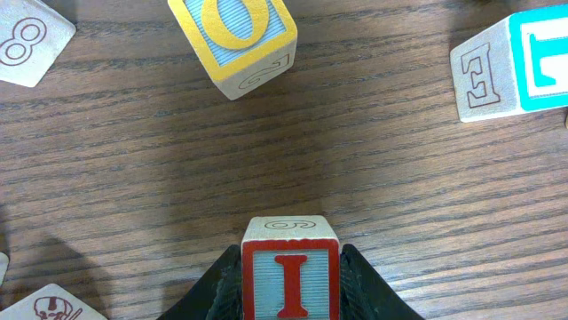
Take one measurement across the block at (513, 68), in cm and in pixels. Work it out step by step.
Actual span: about 2.9 cm
Opposite edges: (506, 18), (521, 113)
Apparent span = sqrt((521 - 506)^2 + (113 - 18)^2) = 96 px
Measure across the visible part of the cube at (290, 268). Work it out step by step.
Actual span: about 2.8 cm
Opposite edges: (242, 268), (339, 268)
Apparent span = 339 - 242 = 97 px
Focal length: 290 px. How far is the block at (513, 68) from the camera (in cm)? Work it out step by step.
Distance from the camera = focal length * actual span / apparent span = 290 * 2.9 / 96 = 8.8 cm
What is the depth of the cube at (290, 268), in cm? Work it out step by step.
Distance from the camera = focal length * actual span / apparent span = 290 * 2.8 / 97 = 8.4 cm
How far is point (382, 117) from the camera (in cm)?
11.5
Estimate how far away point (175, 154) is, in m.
0.113
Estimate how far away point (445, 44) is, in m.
0.115
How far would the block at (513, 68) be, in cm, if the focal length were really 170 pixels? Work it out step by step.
Distance from the camera = focal length * actual span / apparent span = 170 * 2.9 / 96 = 5.1 cm
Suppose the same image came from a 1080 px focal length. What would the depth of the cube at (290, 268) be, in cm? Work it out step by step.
Distance from the camera = focal length * actual span / apparent span = 1080 * 2.8 / 97 = 31.2 cm
